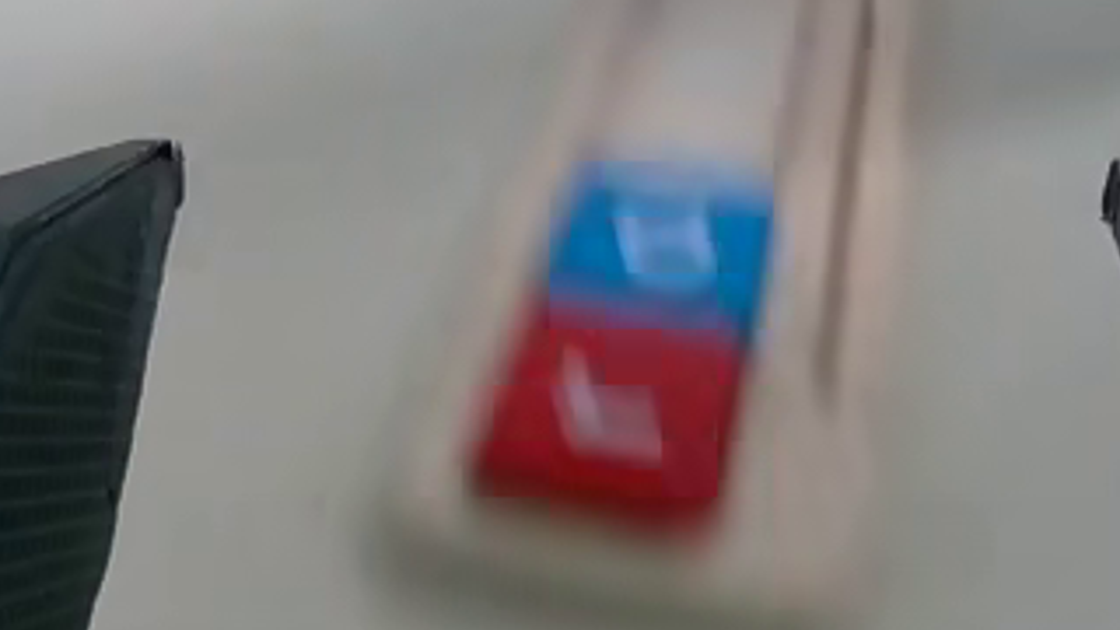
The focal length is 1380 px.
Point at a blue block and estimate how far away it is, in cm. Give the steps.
Pixel: (663, 243)
Edge pixels: (566, 223), (769, 261)
Apparent size = √((769 − 566)² + (261 − 223)²) = 207 px
Real size ≈ 3.1 cm
Depth = focal length × real size / apparent size = 1380 × 3.1 / 207 = 20.7 cm
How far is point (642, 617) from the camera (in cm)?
16.7
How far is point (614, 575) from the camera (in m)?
0.171
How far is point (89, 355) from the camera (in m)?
0.082
